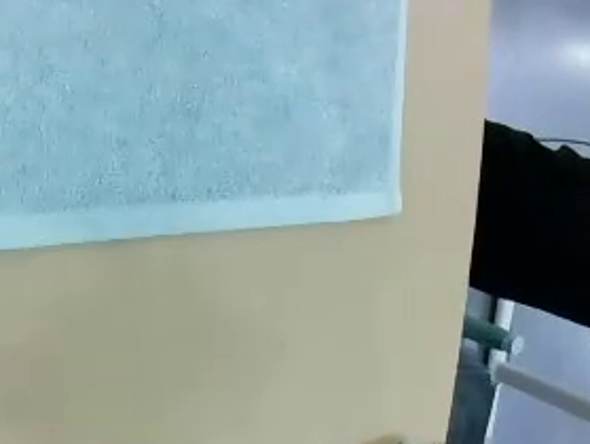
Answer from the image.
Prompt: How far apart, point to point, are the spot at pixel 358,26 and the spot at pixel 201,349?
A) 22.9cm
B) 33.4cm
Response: A

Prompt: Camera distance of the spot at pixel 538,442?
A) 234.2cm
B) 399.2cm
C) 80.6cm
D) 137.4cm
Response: A

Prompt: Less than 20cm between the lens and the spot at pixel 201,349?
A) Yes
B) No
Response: B

